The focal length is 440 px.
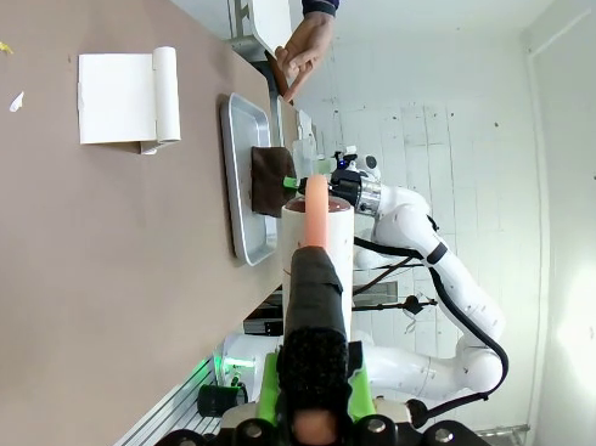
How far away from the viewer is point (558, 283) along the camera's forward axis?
3.170 metres

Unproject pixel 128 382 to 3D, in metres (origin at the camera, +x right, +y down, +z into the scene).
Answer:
(-0.200, 0.188, 0.473)

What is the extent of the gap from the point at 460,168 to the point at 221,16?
231.3cm

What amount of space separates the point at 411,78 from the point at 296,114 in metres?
1.628

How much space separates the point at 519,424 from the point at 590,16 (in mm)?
3582

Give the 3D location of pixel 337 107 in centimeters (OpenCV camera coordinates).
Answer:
(34.5, -99.9, 373.0)

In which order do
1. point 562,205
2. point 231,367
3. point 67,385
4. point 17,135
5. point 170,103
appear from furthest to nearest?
point 562,205 → point 231,367 → point 170,103 → point 67,385 → point 17,135

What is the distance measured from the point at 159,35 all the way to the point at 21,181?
1.209ft

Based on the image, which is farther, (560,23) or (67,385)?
(560,23)

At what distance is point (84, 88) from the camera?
16.65 inches

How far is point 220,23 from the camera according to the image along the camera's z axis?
7.417 feet

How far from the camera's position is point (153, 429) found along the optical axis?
0.754 m

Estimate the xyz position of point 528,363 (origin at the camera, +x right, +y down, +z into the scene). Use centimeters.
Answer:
(214.1, 128.2, 356.2)

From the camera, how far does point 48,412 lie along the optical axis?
336mm

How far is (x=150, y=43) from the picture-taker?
58.2 centimetres

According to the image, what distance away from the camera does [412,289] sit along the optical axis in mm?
3346

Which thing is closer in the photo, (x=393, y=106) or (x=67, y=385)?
(x=67, y=385)

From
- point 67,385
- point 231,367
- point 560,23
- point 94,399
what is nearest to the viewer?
point 67,385

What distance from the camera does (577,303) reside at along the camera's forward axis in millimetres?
2809

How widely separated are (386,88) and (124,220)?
3.469 m

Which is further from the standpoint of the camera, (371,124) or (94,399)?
(371,124)

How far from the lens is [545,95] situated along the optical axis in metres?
3.119

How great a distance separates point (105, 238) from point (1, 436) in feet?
0.813
